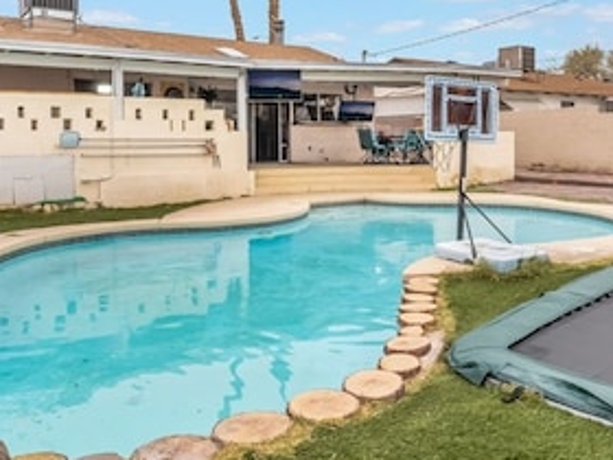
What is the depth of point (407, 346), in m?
4.688
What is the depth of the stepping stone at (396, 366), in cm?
433.2
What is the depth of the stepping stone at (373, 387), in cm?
397.6
